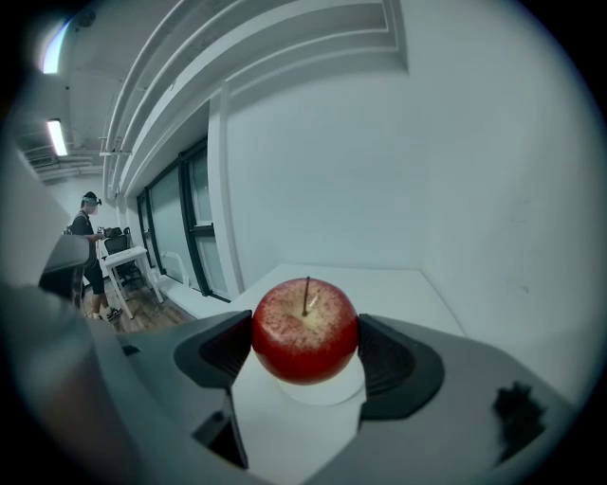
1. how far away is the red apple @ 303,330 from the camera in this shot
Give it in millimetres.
About 65 millimetres
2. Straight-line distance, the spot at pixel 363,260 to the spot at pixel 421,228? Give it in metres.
About 0.259 metres
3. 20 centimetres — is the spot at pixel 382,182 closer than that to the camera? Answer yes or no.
No
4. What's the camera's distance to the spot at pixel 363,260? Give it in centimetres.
About 56.1 centimetres
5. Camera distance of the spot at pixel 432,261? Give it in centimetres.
About 39.1 centimetres
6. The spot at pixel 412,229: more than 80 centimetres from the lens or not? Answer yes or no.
No
